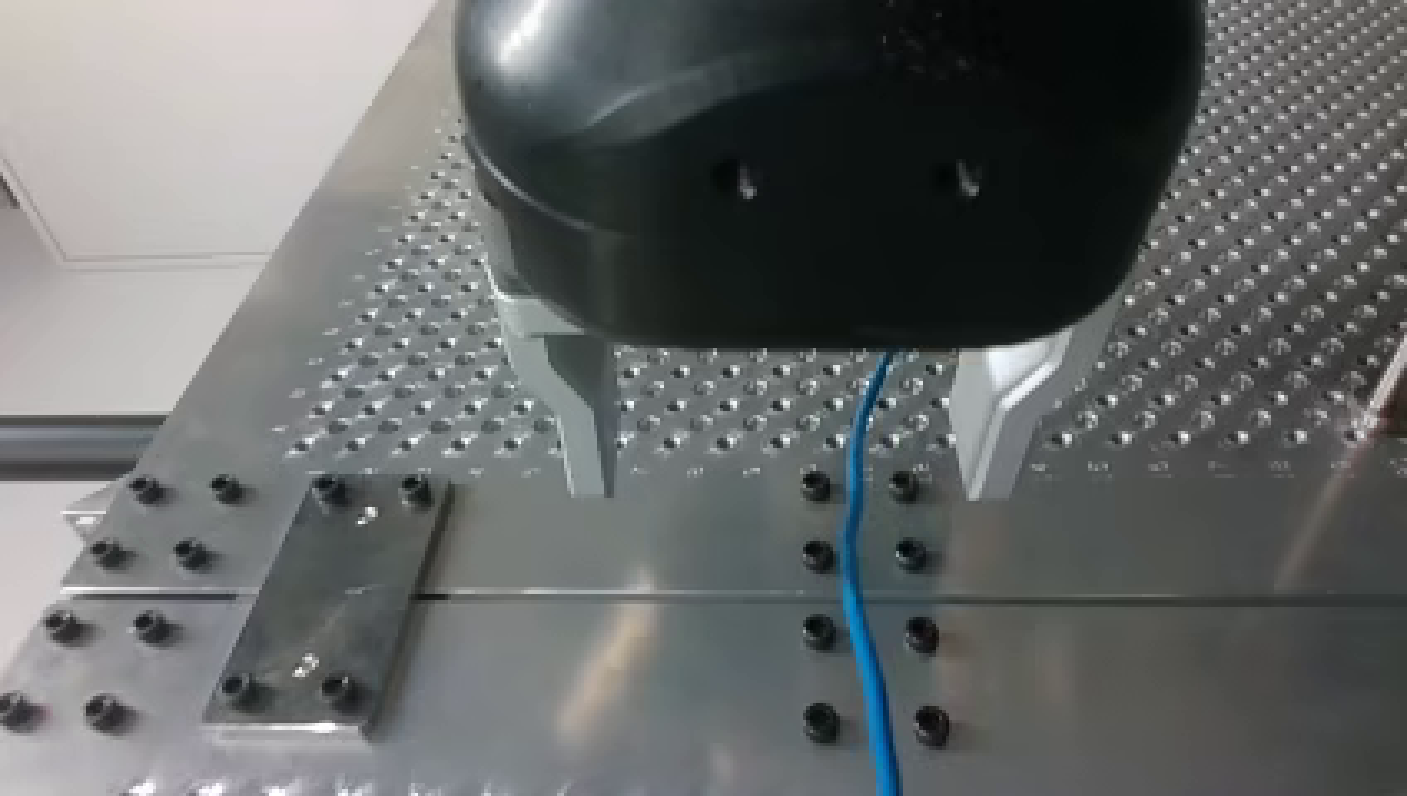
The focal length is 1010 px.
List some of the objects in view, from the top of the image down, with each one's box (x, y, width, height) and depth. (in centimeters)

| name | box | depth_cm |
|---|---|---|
| blue cable | [840, 352, 63, 444] | 29.1 |
| black bolt | [800, 471, 30, 30] | 34.6 |
| black bolt | [889, 471, 30, 33] | 34.3 |
| rectangular metal plate | [206, 474, 245, 259] | 32.4 |
| black bolt | [126, 474, 37, 30] | 36.4 |
| black bolt | [209, 474, 33, 30] | 36.3 |
| black bolt | [398, 474, 33, 33] | 34.9 |
| black bolt | [896, 537, 33, 33] | 32.5 |
| black bolt | [173, 537, 36, 33] | 34.0 |
| black bolt | [86, 537, 37, 33] | 34.3 |
| black bolt | [803, 541, 33, 33] | 32.7 |
| black bolt | [43, 610, 40, 33] | 32.4 |
| black bolt | [129, 610, 40, 33] | 32.0 |
| black bolt | [803, 614, 33, 36] | 30.6 |
| black bolt | [906, 617, 33, 40] | 30.4 |
| black bolt | [319, 673, 39, 40] | 29.2 |
| black bolt | [219, 673, 40, 37] | 29.3 |
| black bolt | [83, 693, 43, 40] | 30.0 |
| black bolt | [803, 703, 37, 40] | 28.3 |
| black bolt | [913, 706, 39, 44] | 28.1 |

